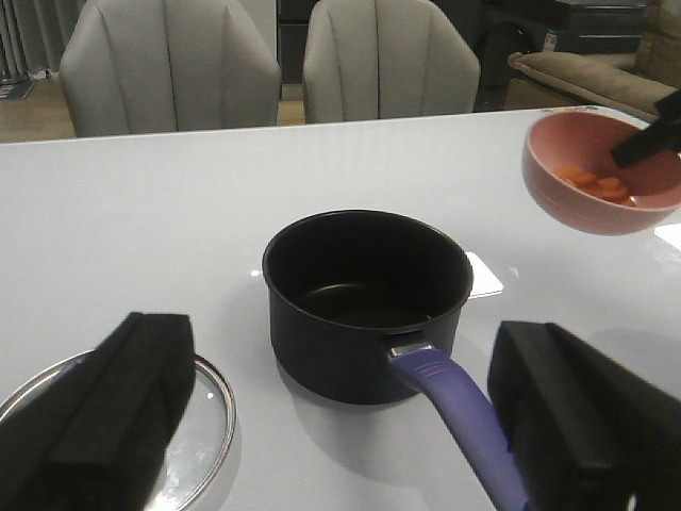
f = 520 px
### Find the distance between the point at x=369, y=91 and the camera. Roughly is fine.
It's roughly 1387 millimeters from the lens.

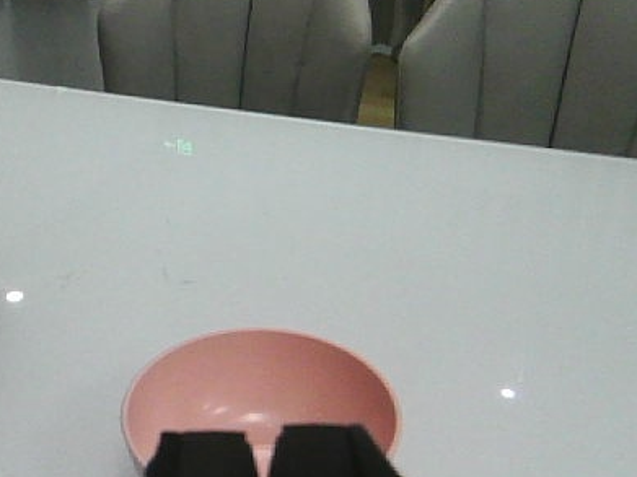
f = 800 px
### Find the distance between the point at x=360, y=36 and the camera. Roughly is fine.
It's roughly 1256 millimeters from the lens.

